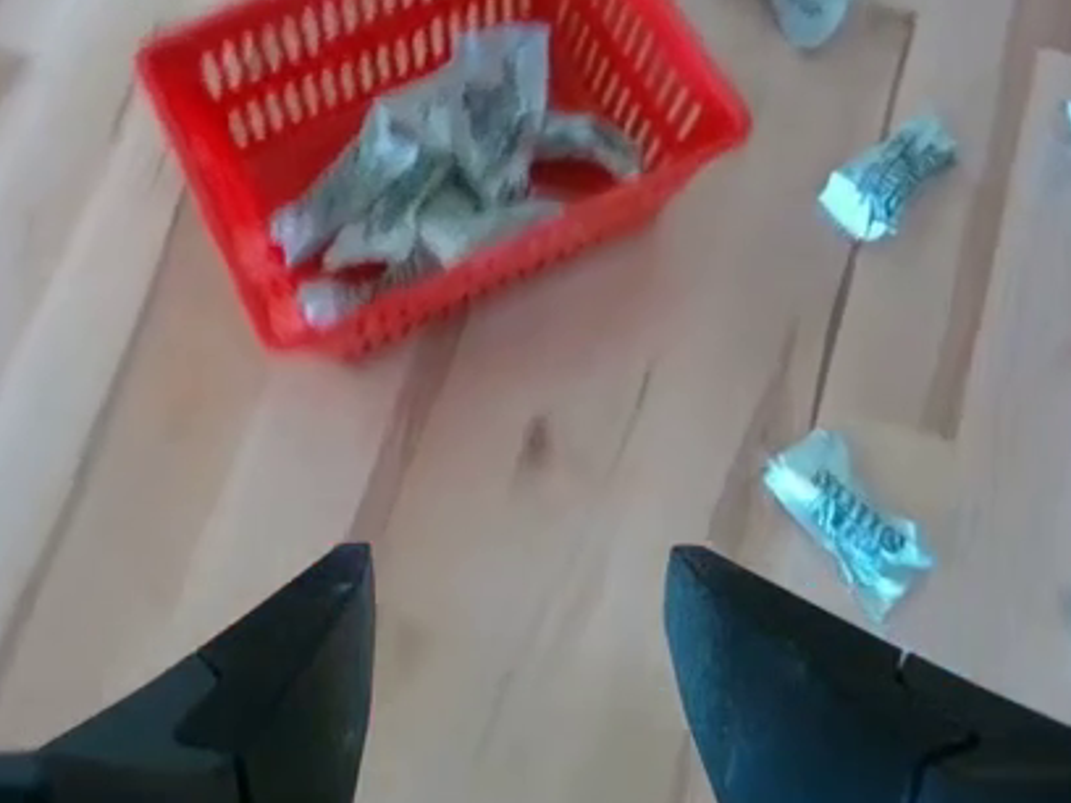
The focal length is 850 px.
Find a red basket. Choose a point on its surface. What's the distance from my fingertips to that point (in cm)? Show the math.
Where the fingertips would meet: pixel (524, 582), depth ≈ 11.0 cm
Red basket: pixel (266, 74), depth ≈ 28.0 cm
Ahead = object depth − fingertip depth = 28.0 − 11.0 = 17.0 cm
Right of the fingertips ≈ -6.9 cm
Down from the fingertips ≈ -13.8 cm
Total distance = √(ahead² + right² + down²) = √(17.0² + (-6.9)² + (-13.8)²) = 23.0 cm
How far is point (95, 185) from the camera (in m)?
0.309
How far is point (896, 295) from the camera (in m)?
0.283
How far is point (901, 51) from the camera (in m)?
0.306
